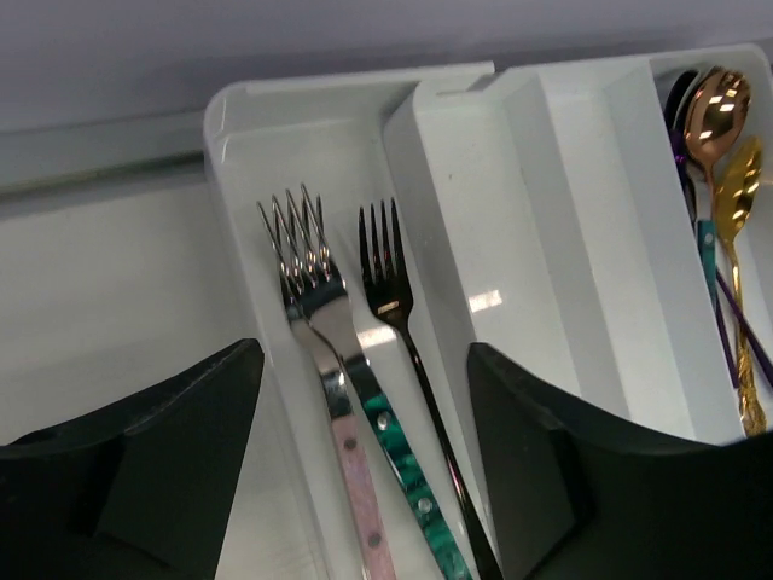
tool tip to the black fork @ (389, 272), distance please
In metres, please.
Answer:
That's about 0.083 metres.
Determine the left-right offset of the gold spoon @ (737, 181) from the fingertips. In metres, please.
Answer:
Best guess: 0.234 metres right.
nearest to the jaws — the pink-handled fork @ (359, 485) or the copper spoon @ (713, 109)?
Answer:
the pink-handled fork
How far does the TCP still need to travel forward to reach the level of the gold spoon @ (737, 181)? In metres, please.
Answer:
0.168 metres along the approach axis.
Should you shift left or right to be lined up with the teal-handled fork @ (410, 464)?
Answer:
From what I can see, right.
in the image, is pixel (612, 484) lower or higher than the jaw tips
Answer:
In the image, pixel (612, 484) appears lower than the jaw tips.
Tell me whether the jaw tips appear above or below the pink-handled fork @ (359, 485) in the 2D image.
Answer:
In the 2D image, the jaw tips are above the pink-handled fork @ (359, 485).
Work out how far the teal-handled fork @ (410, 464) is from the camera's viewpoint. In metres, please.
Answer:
About 0.223 metres from the camera.
